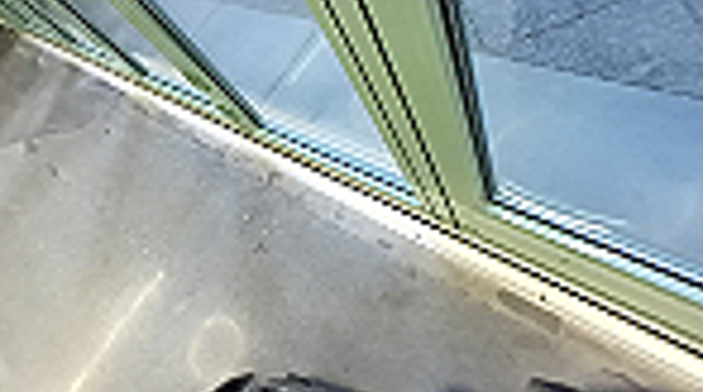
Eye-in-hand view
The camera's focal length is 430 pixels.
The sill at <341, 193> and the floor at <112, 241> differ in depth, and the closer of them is the sill.
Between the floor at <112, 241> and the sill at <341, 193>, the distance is 1.07 m.
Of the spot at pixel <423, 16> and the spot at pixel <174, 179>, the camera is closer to the spot at pixel <423, 16>.
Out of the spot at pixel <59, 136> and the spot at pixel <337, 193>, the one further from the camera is the spot at pixel <59, 136>.
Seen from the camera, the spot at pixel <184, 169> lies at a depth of 1.80 m.
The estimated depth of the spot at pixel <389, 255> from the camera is 1.28 m.
